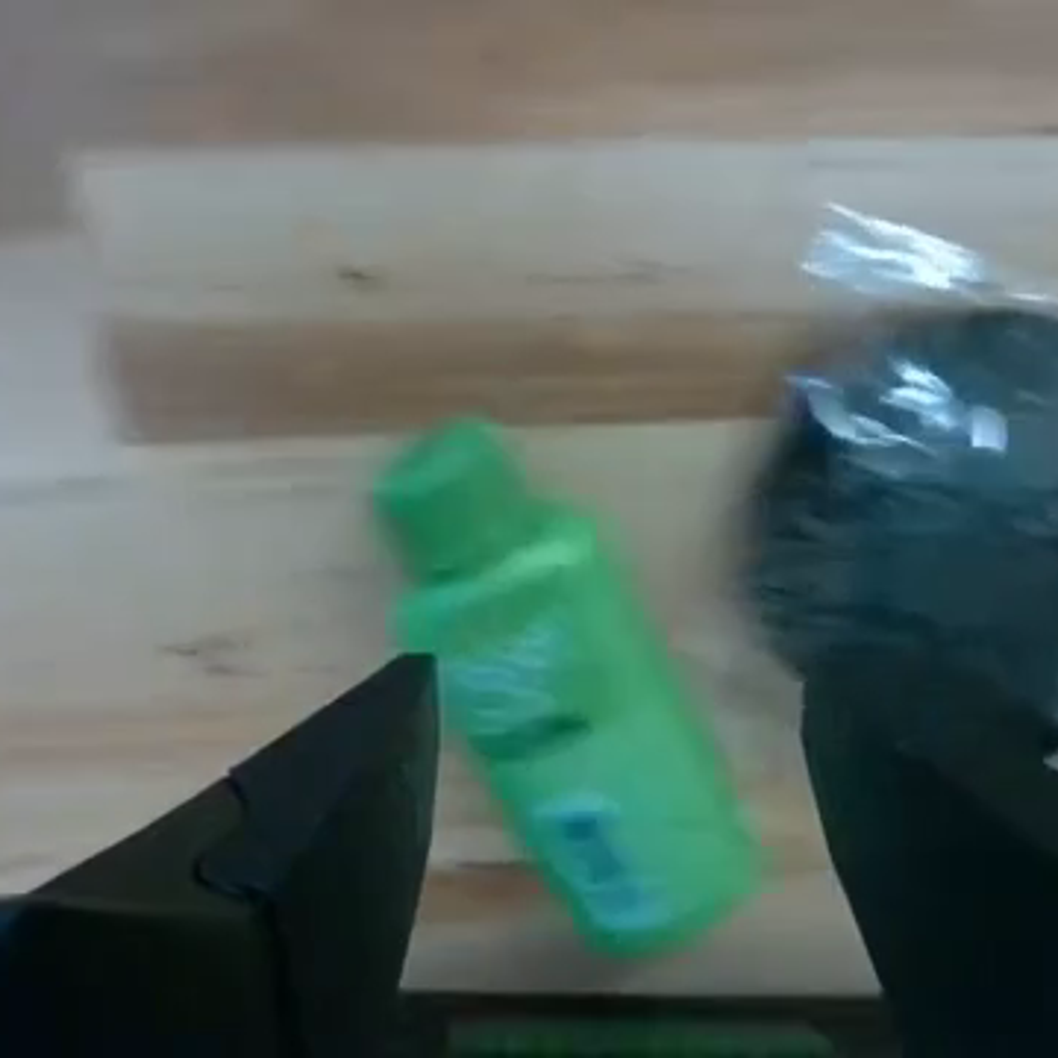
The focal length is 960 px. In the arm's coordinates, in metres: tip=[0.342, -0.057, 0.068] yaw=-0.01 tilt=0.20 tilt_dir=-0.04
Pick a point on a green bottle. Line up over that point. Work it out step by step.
Green bottle: at (580, 730)
Where the gripper would land: (552, 581)
Error right in the image: about 0.003 m
Error up in the image: about -0.026 m
Image right, in the arm's axes = (cos(yaw), sin(yaw)) = (cos(-0.01), sin(-0.01)) = (1.000, -0.010)
Image up, in the arm's axes = (-sin(yaw), cos(yaw)) = (0.010, 1.000)
Move = error right * image right + error up * image up = 0.003 * (1.000, -0.010) + (-0.026) * (0.010, 1.000) = (0.003, -0.026) m
Goal = tip + move = (0.342, -0.057) + (0.003, -0.026) = (0.345, -0.083) m
Distance to move = sqrt(0.003^2 + (-0.026)^2) = 0.026 m
Already lined up (within 0.02 m)? 0.026 >= 0.02, so no
